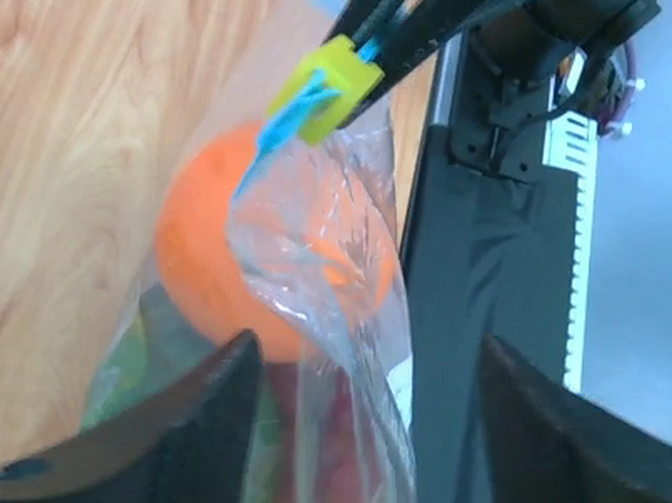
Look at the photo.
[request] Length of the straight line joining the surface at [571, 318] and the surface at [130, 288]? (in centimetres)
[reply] Best guess: 27.7 centimetres.
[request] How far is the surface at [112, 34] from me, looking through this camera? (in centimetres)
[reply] 39.1 centimetres from the camera.
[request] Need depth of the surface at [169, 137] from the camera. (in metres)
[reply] 0.385 metres or so.
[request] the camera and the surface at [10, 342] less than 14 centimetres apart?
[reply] no
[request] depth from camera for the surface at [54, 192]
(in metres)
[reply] Approximately 0.358 metres.
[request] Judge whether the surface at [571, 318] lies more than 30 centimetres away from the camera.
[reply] yes
